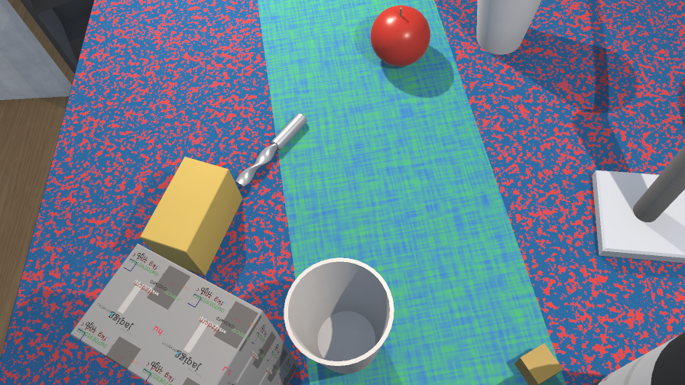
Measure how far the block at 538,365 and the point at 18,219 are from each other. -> 1.599 m
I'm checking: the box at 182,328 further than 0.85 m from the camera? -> no
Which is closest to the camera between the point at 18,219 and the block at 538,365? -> the block at 538,365
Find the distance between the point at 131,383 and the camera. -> 0.489 m
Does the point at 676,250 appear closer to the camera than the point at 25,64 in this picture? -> yes
